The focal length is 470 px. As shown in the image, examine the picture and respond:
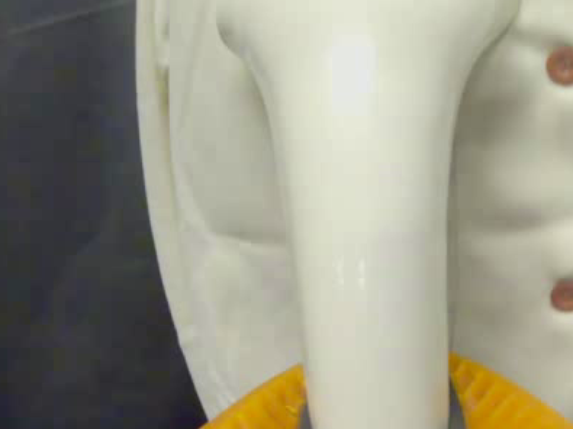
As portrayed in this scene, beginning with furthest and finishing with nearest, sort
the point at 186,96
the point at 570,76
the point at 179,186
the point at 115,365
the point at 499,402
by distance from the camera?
the point at 115,365, the point at 179,186, the point at 186,96, the point at 570,76, the point at 499,402

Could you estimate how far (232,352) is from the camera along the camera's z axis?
255 mm

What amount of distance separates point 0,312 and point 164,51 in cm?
28.3

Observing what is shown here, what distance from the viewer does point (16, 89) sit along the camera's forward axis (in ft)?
1.08

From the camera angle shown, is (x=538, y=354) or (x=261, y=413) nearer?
(x=261, y=413)

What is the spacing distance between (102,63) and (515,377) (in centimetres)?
39.2

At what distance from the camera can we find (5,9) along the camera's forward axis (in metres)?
0.31

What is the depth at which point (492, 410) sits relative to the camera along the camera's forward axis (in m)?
0.10

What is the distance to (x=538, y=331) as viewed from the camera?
174 millimetres

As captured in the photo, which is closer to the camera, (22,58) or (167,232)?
(167,232)

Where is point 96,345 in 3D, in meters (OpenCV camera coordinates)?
(-0.174, 0.134, 0.387)

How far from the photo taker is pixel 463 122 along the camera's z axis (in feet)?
0.55

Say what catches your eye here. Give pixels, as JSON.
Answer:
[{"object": "garment steamer", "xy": [367, 209]}]

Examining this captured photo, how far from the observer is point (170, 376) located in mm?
424

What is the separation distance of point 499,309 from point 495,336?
1.6 centimetres

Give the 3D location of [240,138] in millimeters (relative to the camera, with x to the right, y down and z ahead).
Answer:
(-21, -38, 208)

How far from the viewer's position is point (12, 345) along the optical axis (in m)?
0.34

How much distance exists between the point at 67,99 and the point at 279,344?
280mm
